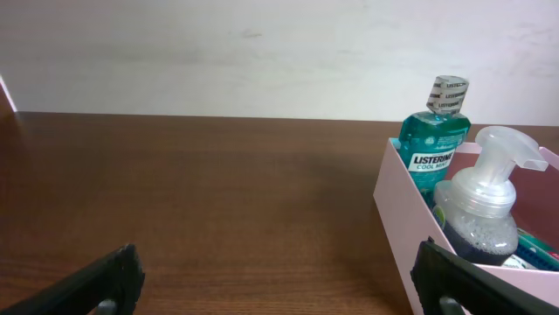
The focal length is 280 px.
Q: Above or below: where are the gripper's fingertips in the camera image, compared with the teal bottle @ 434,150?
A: In the camera image, the gripper's fingertips are below the teal bottle @ 434,150.
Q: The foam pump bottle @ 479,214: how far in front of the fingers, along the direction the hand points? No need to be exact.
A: The foam pump bottle @ 479,214: 10 cm.
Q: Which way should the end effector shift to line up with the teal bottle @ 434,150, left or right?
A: Right, as far as I can tell.
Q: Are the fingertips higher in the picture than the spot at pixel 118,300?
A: Yes.
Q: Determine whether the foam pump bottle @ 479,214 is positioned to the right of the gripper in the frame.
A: Yes
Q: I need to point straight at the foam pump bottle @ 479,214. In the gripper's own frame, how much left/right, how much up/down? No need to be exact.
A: It's 15 cm right and 6 cm down.
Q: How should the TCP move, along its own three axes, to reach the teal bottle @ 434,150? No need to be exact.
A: You'd move 17 cm right, 6 cm down and 21 cm forward.
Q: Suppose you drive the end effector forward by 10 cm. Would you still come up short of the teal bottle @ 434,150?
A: Yes
